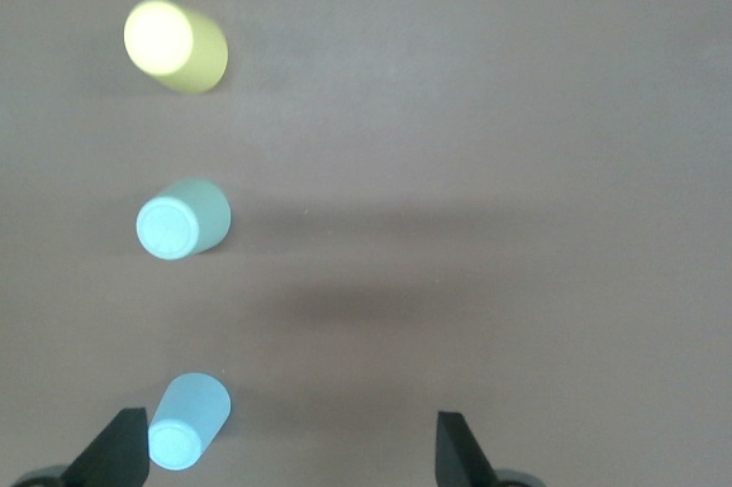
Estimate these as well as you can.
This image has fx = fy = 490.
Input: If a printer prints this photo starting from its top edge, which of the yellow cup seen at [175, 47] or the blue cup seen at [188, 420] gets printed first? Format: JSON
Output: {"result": "the yellow cup"}
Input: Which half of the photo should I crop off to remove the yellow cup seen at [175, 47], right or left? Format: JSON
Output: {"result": "left"}
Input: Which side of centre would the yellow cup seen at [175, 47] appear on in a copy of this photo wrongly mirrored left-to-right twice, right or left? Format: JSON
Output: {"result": "left"}
